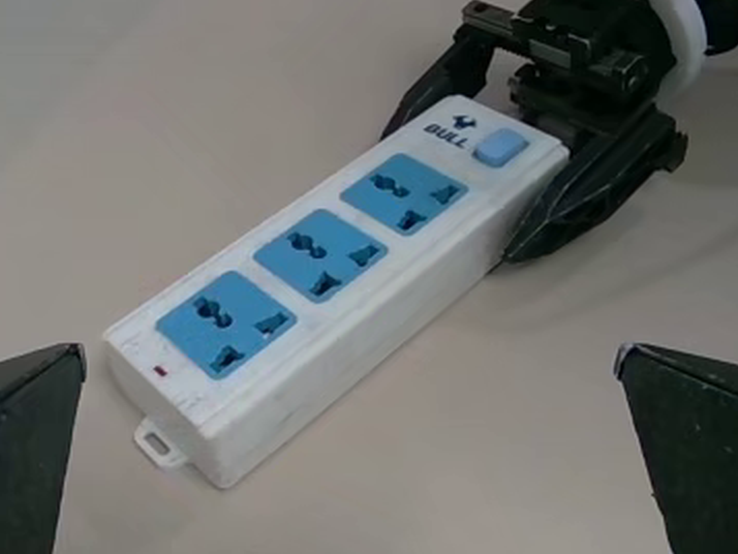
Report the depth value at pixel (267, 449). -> 0.262 metres
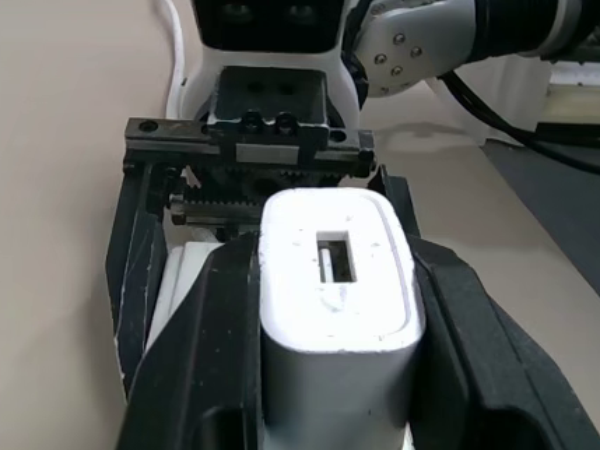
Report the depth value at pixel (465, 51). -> 0.267 metres
